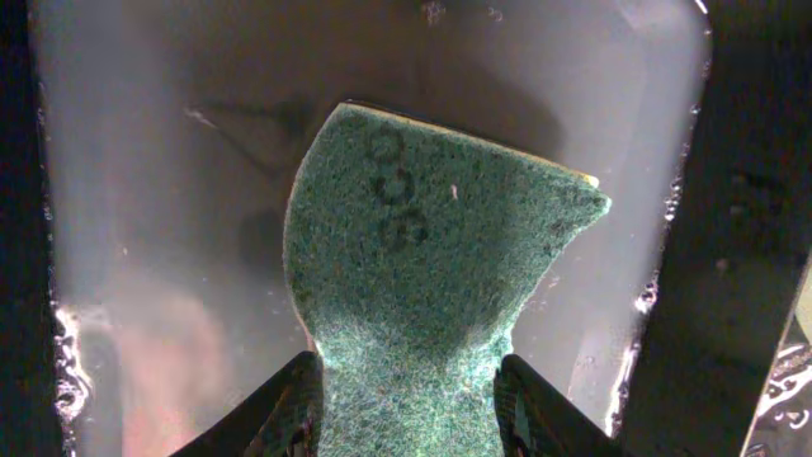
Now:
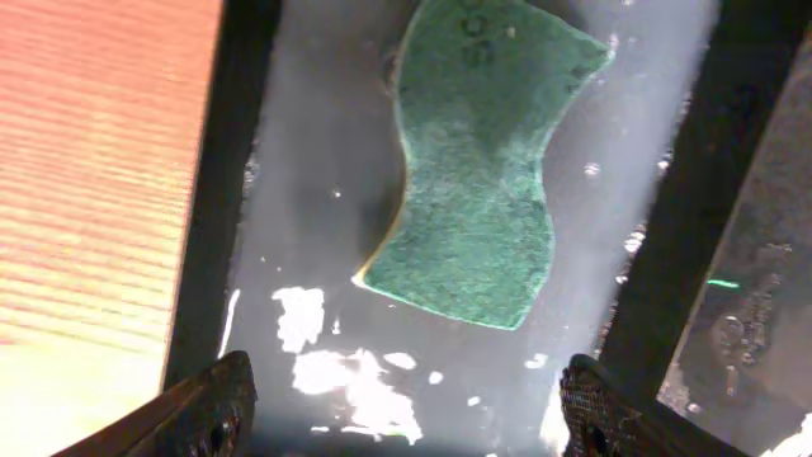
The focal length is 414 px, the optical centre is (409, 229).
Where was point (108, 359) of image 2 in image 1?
out of view
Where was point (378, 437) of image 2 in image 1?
out of view
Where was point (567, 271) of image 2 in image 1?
hidden
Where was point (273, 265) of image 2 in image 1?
out of view
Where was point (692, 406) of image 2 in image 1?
out of view
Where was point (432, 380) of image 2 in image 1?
out of view
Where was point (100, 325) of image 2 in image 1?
out of view
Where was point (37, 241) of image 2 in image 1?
out of view
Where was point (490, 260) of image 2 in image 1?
out of view
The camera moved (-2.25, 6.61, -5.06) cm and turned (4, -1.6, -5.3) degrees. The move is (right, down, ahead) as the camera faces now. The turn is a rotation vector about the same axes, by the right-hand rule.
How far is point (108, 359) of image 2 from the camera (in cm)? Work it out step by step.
Same point in image 1: out of view, so can't triangulate
Depth ≈ 17.9 cm
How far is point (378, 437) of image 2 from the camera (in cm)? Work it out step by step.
Same point in image 1: out of view, so can't triangulate
Depth ≈ 19.8 cm
